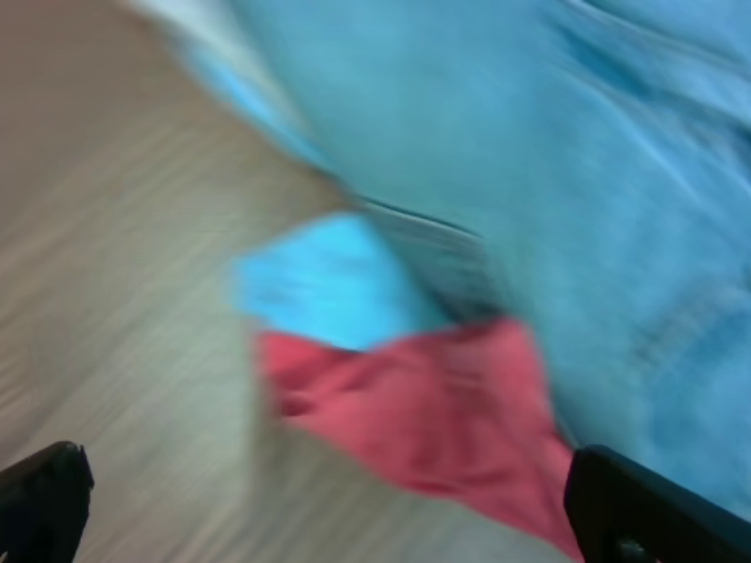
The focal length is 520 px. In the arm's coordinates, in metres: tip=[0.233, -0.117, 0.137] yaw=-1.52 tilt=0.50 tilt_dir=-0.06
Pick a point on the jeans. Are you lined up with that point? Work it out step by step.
Jeans: at (579, 144)
Where the gripper would land: (310, 380)
Offset right in the picture ≈ 0.136 m
Offset up in the picture ≈ 0.117 m
Picture right, in the arm's axes = (cos(yaw), sin(yaw)) = (cos(-1.52), sin(-1.52)) = (0.051, -0.999)
Picture up, in the arm's axes = (-sin(yaw), cos(yaw)) = (0.999, 0.051)
Move = offset right * picture right + offset up * picture up = 0.136 * (0.051, -0.999) + 0.117 * (0.999, 0.051) = (0.124, -0.130) m
Goal = tip + move = (0.233, -0.117) + (0.124, -0.130) = (0.357, -0.247) m
Length of the move = sqrt(0.124^2 + (-0.130)^2) = 0.180 m
Lined up (within 0.02 m)? 0.180 >= 0.02, so no
